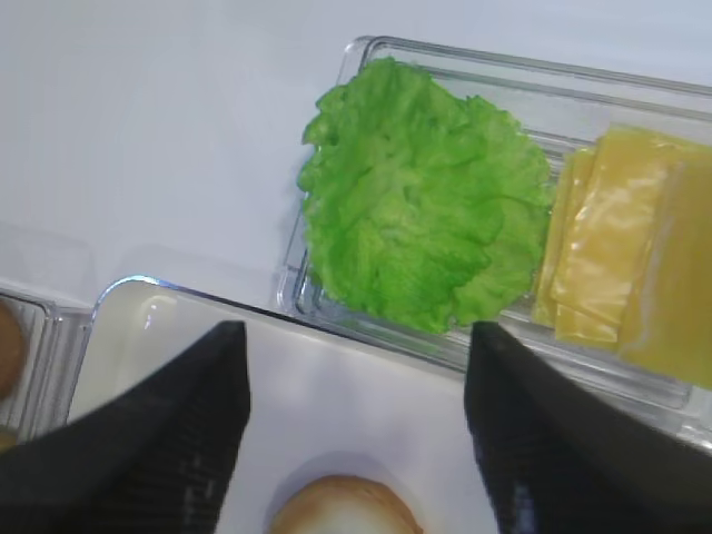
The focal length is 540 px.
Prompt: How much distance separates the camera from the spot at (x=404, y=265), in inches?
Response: 10.0 in

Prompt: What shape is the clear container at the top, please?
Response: Rectangular

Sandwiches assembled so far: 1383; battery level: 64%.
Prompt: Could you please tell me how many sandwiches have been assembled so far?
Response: So far, 1383 sandwiches have been assembled.

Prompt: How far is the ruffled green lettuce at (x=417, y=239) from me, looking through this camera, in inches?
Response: 10.0 in

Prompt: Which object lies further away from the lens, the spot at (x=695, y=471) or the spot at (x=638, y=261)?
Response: the spot at (x=638, y=261)

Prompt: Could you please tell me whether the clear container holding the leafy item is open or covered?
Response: Open

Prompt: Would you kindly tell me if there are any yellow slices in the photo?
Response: Yes, there are.

